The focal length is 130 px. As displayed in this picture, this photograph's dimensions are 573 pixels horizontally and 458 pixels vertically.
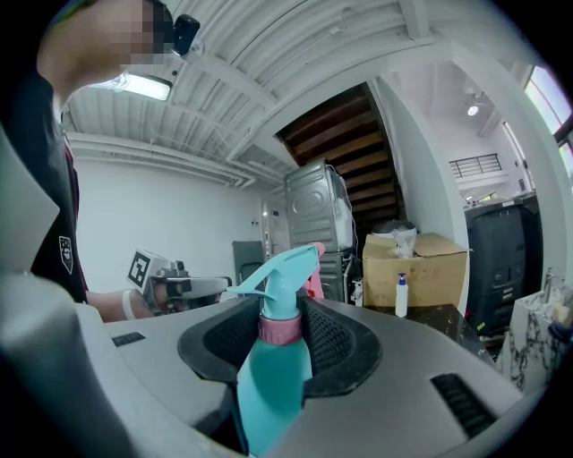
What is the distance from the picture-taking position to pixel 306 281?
10.2 centimetres

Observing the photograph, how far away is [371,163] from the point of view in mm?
1596

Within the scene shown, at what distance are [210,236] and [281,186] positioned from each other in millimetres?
1829

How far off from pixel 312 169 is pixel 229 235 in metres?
1.83

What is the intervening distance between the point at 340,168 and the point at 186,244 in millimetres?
2604

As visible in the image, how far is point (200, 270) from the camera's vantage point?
1848 millimetres

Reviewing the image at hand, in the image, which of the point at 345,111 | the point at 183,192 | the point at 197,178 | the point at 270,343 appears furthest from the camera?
the point at 197,178

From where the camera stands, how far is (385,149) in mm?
1412

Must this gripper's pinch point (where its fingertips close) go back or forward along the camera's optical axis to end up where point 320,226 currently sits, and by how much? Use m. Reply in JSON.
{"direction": "forward", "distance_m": 1.029}

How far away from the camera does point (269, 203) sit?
3.12 meters

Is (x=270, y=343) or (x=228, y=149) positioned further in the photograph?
(x=228, y=149)

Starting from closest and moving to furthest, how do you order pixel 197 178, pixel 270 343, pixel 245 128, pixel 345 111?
pixel 270 343 < pixel 345 111 < pixel 245 128 < pixel 197 178

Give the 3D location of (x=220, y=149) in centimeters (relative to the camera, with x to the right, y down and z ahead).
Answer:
(-107.8, -129.7, 190.9)

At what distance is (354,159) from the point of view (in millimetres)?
1733

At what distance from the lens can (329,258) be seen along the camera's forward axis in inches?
41.88

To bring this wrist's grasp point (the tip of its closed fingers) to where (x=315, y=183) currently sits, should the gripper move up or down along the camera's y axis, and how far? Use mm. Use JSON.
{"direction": "up", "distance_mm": 460}

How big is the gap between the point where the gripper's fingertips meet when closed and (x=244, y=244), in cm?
233.5

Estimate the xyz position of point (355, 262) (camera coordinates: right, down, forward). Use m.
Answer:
(0.655, 0.320, 1.174)

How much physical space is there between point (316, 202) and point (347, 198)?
49.0 centimetres

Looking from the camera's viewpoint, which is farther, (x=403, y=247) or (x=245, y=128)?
(x=245, y=128)

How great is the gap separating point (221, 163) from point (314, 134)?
5.350ft

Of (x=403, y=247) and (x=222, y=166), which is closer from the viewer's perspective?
(x=403, y=247)

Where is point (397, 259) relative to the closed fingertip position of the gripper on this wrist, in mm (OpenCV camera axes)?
(552, 100, 436)

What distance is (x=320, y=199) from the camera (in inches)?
44.93

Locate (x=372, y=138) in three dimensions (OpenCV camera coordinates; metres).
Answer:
(1.098, -1.163, 1.372)

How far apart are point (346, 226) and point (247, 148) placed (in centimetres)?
168.8

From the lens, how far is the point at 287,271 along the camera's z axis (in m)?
0.10
